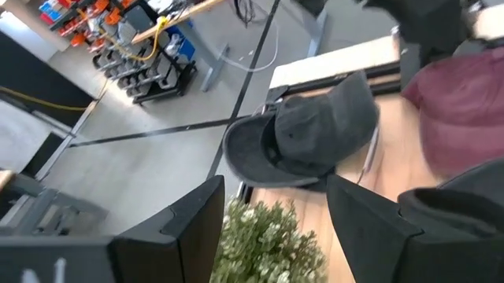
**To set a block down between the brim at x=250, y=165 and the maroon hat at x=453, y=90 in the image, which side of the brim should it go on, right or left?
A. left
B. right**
B. right

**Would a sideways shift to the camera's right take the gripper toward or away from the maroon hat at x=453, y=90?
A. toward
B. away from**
A. toward

